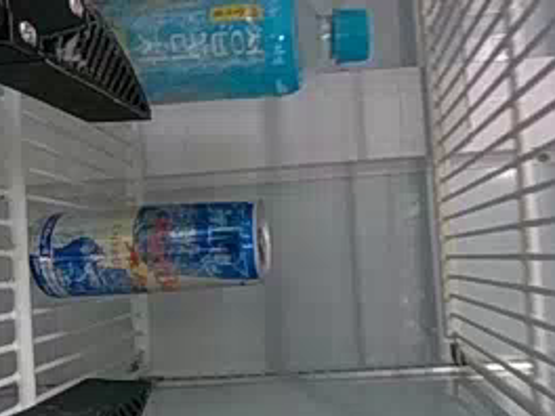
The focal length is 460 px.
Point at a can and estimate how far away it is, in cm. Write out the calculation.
Position in the image: (190, 246)
Opposite edges: (147, 205), (152, 291)
Size in the image = √((152 − 147)² + (291 − 205)²) = 86 px
Real size ≈ 5.0 cm
Distance from the camera = focal length × real size ÷ size in the image = 460 × 5.0 ÷ 86 = 26.7 cm
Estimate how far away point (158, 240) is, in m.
0.252
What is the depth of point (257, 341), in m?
0.431
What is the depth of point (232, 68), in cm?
26.3
